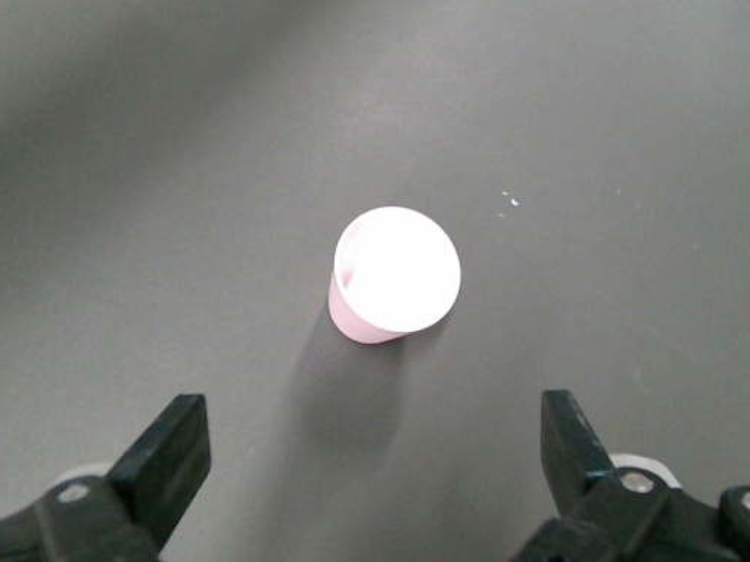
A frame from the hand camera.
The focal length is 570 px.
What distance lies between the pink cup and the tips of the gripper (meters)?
0.236
